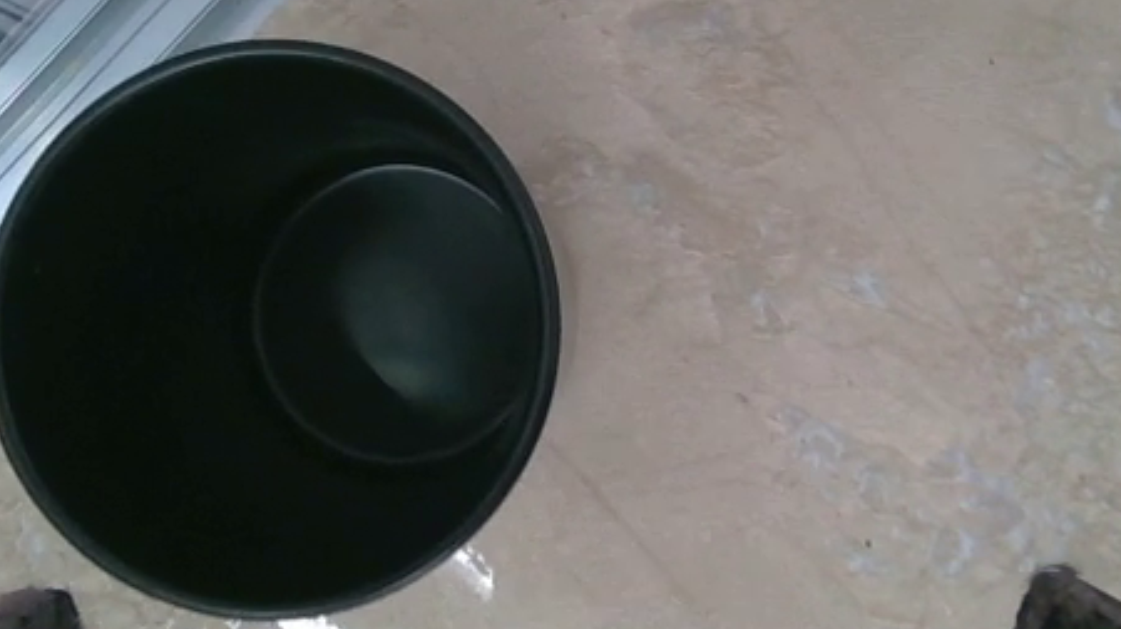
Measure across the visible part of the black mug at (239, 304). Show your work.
Physical size ≈ 7.9 cm
Edge pixels: (66, 131), (468, 533)
Size in pixels = √((468 - 66)² + (533 - 131)²) = 569 px
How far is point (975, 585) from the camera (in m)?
0.220
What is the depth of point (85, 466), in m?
0.147
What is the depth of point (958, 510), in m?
0.220
